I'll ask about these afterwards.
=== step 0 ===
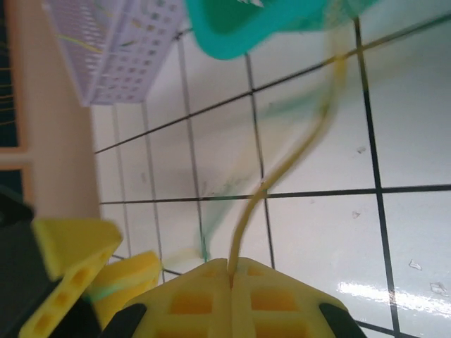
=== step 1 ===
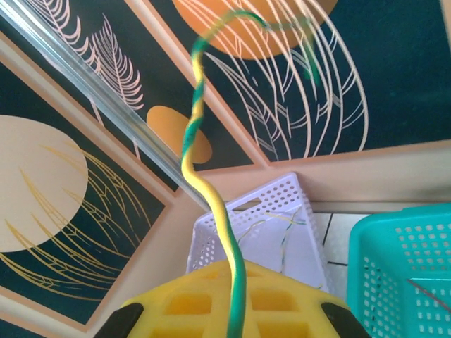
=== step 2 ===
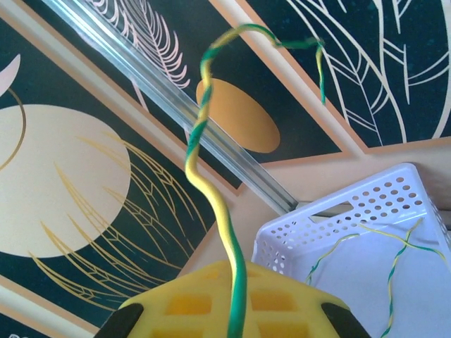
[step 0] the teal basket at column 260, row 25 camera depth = 12.7 cm
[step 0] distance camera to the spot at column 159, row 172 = 38.9 cm
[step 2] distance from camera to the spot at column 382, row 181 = 35.2 cm
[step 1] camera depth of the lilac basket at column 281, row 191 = 56.6 cm
